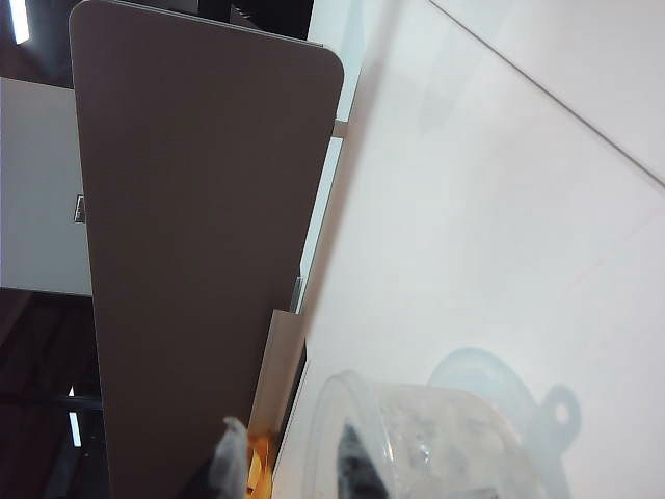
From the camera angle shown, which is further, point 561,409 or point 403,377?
point 403,377

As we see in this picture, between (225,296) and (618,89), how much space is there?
702 millimetres

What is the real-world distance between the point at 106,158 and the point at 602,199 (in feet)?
2.006

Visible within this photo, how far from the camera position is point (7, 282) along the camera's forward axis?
7.596ft

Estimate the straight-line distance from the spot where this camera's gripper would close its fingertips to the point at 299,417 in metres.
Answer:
0.703

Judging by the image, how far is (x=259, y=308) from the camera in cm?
82.8

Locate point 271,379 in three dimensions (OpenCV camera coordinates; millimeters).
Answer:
(-127, 251, 899)

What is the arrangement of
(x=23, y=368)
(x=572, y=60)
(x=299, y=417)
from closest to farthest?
(x=572, y=60)
(x=299, y=417)
(x=23, y=368)

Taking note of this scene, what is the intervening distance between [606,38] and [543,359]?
13.6cm

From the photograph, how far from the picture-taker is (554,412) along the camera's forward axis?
19.8 centimetres

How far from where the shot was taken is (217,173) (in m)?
0.658

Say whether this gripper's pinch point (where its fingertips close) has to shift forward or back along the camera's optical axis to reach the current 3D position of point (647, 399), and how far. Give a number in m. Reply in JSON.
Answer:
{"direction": "forward", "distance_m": 0.060}

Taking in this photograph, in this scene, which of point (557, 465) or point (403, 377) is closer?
point (557, 465)

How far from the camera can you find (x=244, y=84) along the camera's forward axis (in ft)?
1.929

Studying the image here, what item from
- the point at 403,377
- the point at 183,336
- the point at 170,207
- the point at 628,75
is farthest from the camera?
the point at 183,336

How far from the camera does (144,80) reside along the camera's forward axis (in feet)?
1.880

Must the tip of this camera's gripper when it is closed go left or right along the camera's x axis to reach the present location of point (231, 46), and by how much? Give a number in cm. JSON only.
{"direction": "left", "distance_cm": 11.7}

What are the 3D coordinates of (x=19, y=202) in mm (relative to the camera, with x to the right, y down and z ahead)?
(-1484, -213, 2206)

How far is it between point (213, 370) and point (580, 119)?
840 millimetres

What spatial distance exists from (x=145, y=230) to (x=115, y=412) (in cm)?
46.7

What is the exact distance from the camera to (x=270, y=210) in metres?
0.706

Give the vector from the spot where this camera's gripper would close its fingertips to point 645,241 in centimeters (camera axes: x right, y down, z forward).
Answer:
(11.5, -3.9, 6.8)

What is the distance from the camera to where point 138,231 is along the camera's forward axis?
0.703m

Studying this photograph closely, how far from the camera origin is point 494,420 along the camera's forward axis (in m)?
0.229

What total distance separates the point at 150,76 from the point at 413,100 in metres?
0.341

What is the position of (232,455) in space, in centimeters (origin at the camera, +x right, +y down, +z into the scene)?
(-1.9, 3.7, 8.4)

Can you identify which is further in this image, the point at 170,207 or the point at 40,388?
the point at 40,388
